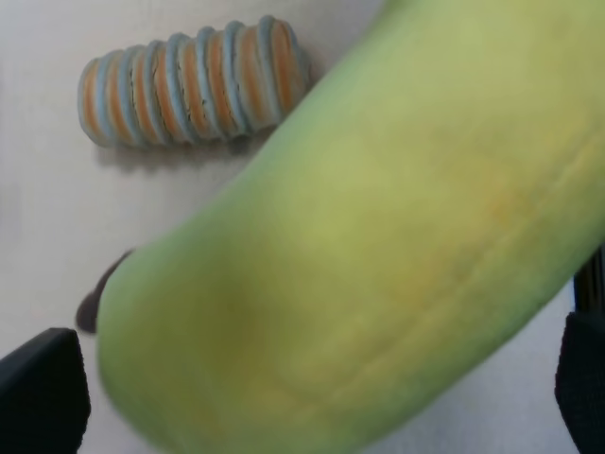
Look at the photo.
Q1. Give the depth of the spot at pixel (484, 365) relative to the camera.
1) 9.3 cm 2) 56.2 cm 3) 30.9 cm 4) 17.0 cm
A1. 3) 30.9 cm

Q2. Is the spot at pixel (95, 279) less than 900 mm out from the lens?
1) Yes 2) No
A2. 1) Yes

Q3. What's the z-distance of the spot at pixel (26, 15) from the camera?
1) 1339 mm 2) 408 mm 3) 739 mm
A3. 2) 408 mm

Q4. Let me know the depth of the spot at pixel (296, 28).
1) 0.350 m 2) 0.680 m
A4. 1) 0.350 m

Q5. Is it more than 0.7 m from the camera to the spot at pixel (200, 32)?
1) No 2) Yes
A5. 1) No

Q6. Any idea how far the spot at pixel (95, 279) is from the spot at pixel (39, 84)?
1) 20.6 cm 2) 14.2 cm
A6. 2) 14.2 cm

